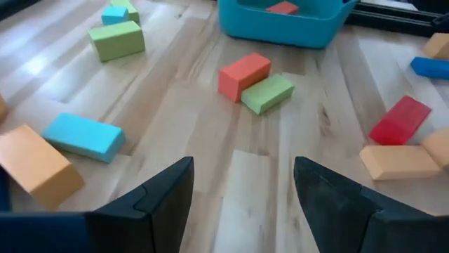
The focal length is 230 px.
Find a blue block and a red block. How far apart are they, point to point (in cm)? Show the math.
Blue block: pixel (83, 135), depth ≈ 19.4 cm
Red block: pixel (244, 74), depth ≈ 24.9 cm
Gap across the image ≈ 15.7 cm
Depth gap = 24.9 - 19.4 = 5.5 cm
Distance = sqrt(gap across the image^2 + depth gap^2) = sqrt(15.7^2 + 5.5^2) = 16.6 cm
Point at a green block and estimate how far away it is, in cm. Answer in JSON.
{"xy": [267, 94], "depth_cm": 25.3}
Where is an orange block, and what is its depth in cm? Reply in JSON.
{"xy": [34, 164], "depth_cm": 15.8}
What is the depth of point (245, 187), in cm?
19.4
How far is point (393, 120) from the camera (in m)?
0.223
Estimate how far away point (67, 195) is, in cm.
17.3
